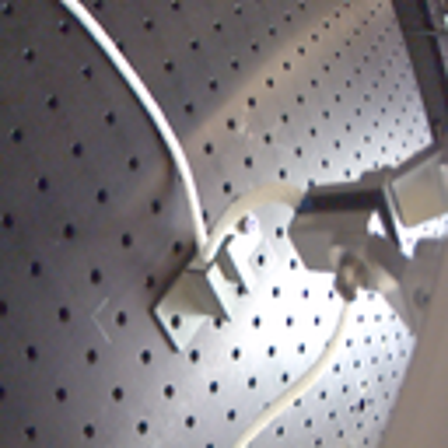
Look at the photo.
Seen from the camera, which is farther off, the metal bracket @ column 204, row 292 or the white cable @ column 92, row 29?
metal bracket
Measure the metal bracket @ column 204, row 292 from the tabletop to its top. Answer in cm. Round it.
3
